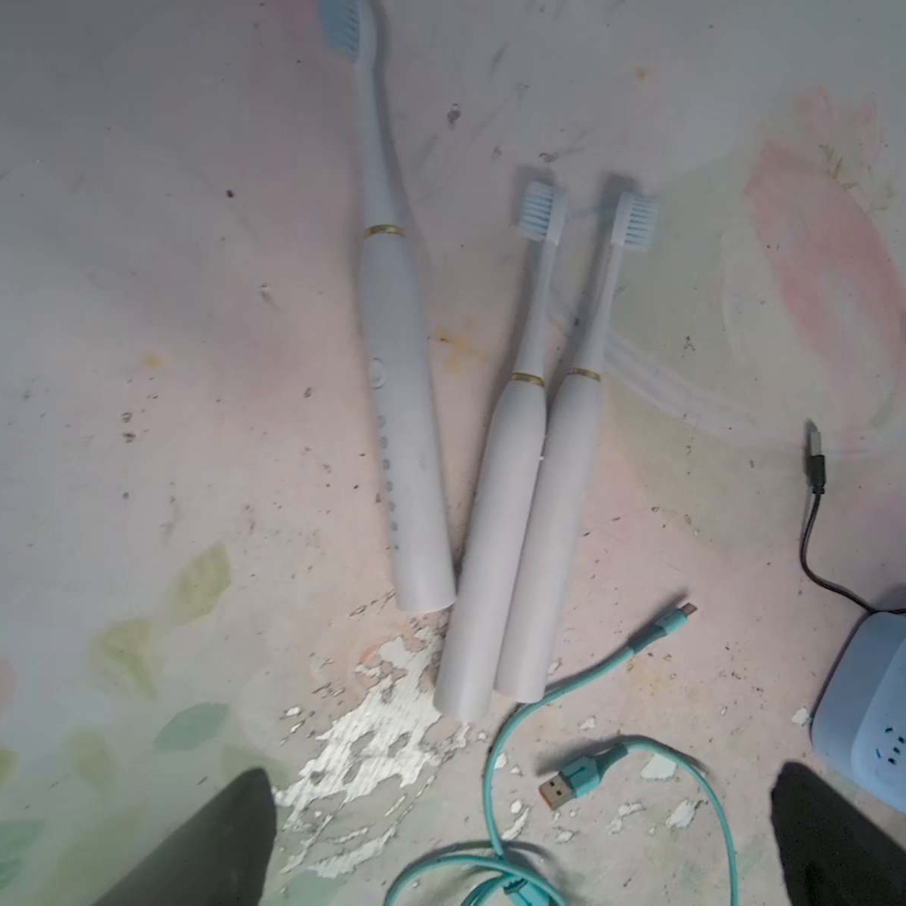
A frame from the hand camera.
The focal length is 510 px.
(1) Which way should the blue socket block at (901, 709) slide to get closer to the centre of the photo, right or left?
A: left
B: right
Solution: A
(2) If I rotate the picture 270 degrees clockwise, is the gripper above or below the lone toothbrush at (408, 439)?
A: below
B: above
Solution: B
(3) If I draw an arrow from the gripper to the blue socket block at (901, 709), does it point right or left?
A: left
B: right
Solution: B
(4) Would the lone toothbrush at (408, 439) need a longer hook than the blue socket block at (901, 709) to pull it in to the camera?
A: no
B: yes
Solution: A
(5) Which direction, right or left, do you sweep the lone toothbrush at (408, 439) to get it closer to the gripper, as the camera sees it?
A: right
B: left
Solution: A
